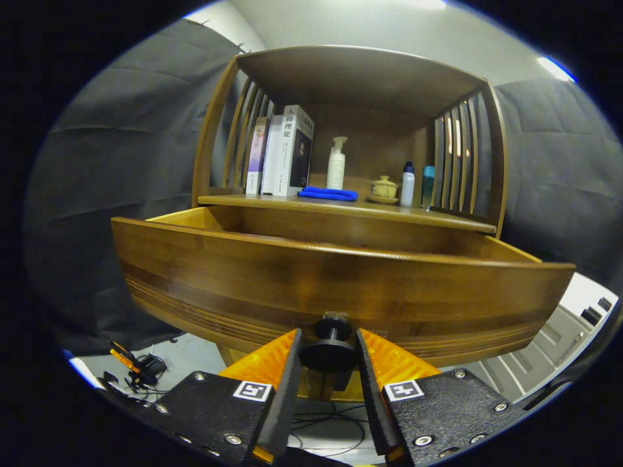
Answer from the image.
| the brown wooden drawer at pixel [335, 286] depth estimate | 141mm |
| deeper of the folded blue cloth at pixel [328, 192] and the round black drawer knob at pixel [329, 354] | the folded blue cloth |
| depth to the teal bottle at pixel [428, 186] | 517mm |
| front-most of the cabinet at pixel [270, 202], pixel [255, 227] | the cabinet at pixel [270, 202] |
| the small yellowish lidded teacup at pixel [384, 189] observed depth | 500mm |
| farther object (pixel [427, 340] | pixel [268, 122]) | pixel [268, 122] |
